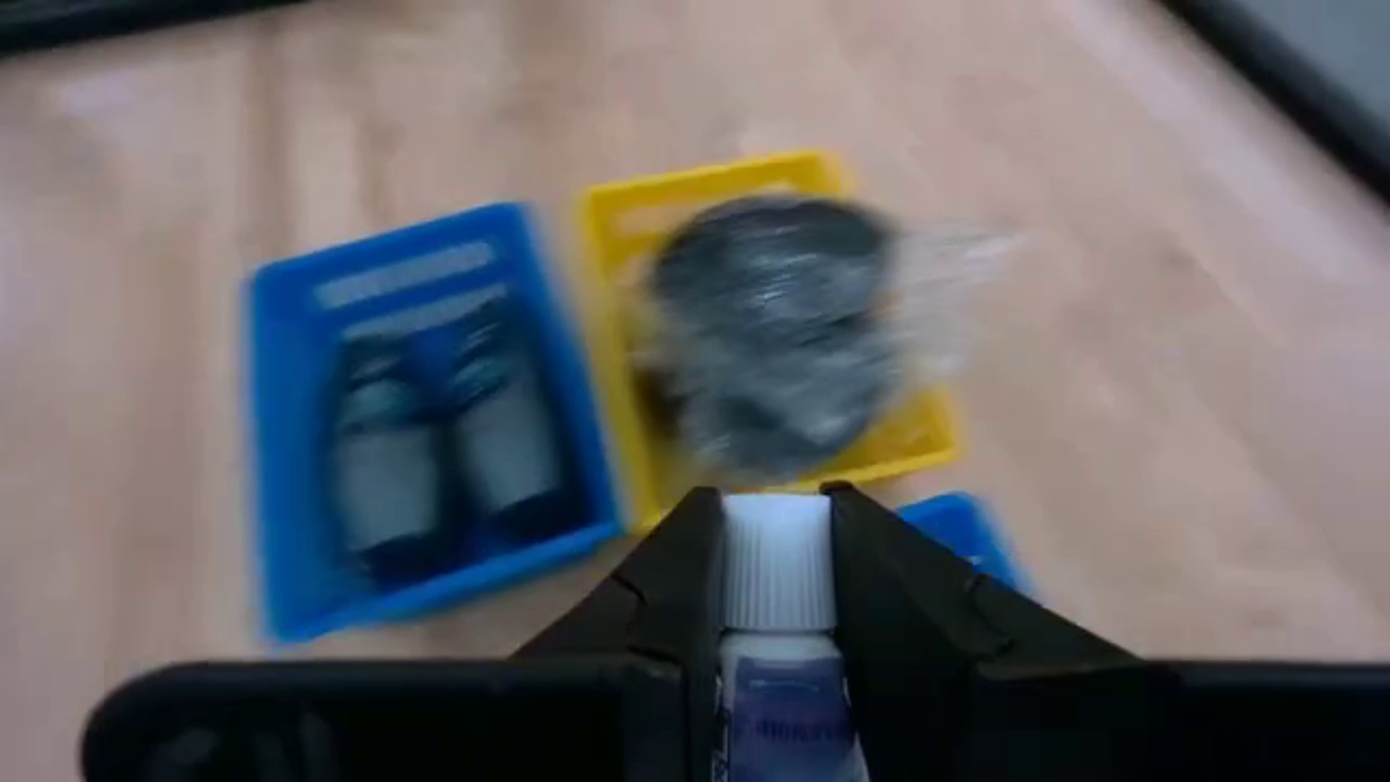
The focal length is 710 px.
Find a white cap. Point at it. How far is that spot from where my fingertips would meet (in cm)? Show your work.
Where the fingertips would meet: pixel (765, 515), depth ≈ 10.9 cm
White cap: pixel (778, 578), depth ≈ 9.0 cm
Forward = object depth − fingertip depth = 9.0 − 10.9 = -1.9 cm
Right of the fingertips ≈ 0.0 cm
Down from the fingertips ≈ 0.5 cm
Distance = √(forward² + right² + down²) = √((-1.9)² + 0.0² + 0.5²) = 2.0 cm
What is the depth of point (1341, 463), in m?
0.288
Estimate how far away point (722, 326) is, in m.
0.241
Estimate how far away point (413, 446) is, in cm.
25.6
